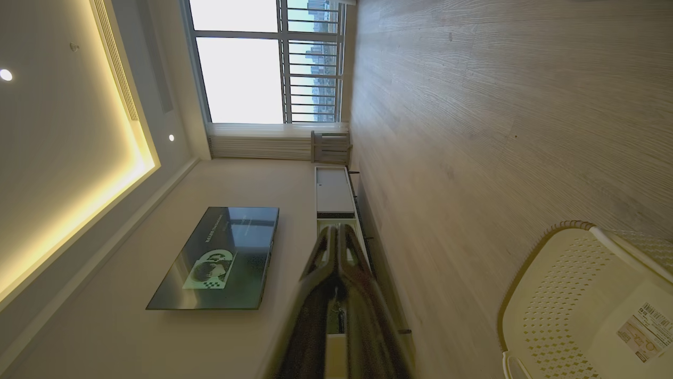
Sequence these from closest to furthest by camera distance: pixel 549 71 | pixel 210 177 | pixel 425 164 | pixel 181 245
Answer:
1. pixel 549 71
2. pixel 425 164
3. pixel 181 245
4. pixel 210 177

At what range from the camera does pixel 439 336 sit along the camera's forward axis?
1102 millimetres

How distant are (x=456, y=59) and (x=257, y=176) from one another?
10.328ft

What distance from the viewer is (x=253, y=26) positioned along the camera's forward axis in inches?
155.02

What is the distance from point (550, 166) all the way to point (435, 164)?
1.875 feet

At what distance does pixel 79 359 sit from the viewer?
1.585 meters

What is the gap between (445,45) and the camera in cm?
103.8

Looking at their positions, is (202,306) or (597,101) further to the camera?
(202,306)

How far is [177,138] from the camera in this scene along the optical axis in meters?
4.035

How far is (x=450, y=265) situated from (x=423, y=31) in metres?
1.061

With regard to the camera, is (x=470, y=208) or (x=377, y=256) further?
(x=377, y=256)

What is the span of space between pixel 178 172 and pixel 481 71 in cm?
413.3

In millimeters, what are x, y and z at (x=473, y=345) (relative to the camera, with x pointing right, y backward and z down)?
(451, -862, 514)

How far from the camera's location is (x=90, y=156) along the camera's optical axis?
262.3cm

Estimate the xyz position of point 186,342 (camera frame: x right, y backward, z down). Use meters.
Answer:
(-0.964, -1.664, 0.982)

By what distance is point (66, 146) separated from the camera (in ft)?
7.821

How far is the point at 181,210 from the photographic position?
300.3 centimetres

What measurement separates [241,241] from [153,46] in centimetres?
331.6

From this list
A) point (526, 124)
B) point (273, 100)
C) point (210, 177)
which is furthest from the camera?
point (273, 100)

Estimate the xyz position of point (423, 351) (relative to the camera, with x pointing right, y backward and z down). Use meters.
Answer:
(0.424, -1.284, 0.792)

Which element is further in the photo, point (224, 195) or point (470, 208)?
point (224, 195)

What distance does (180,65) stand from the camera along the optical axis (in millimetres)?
3887

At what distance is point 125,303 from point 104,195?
1425 millimetres
